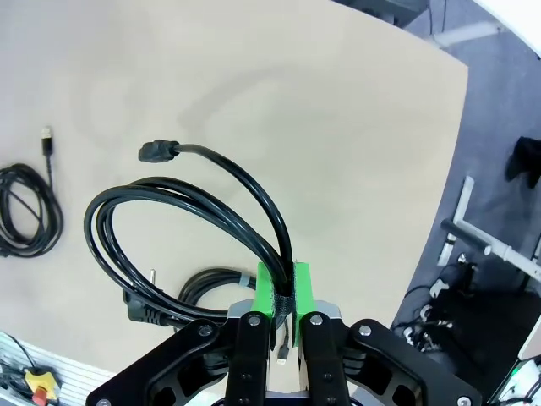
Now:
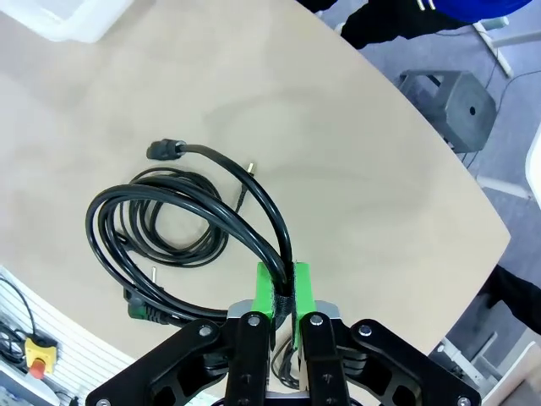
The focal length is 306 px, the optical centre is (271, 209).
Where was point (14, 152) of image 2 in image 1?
out of view
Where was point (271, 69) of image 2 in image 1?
[35, 38]
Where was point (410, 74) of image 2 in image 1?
out of view
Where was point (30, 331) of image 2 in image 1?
[30, 364]
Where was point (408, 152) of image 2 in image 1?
[208, 17]
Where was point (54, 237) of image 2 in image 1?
out of view
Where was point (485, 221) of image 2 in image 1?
[403, 53]
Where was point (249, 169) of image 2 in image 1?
[47, 134]
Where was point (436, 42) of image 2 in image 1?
out of view
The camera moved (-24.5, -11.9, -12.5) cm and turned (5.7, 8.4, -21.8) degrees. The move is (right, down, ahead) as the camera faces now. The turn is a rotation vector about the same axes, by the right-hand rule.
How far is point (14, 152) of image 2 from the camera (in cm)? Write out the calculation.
Match in image 1: out of view, so can't triangulate
Estimated depth ≈ 33.7 cm
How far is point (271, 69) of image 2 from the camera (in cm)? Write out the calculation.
Match in image 1: (35, 38)
Lens distortion: too large to triangulate
Estimated depth ≈ 37.4 cm
